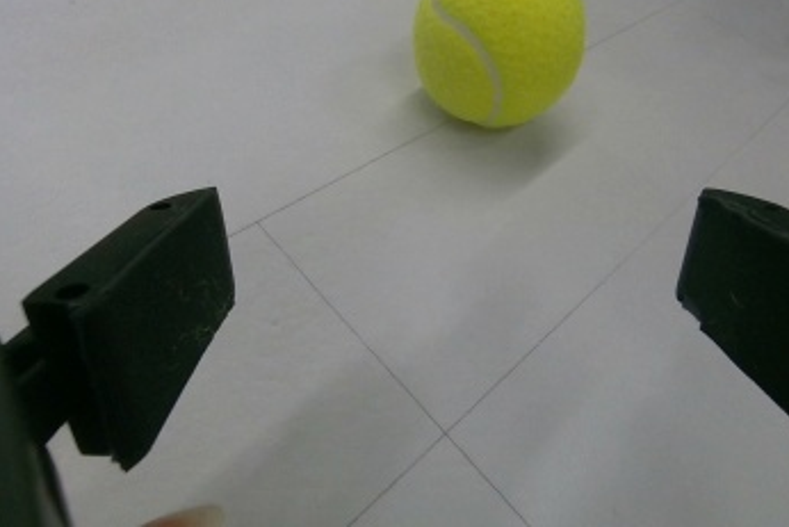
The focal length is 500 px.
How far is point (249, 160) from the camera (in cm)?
18.5
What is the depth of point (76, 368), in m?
0.060
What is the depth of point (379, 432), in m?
0.131
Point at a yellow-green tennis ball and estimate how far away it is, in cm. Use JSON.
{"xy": [500, 28], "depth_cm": 16.5}
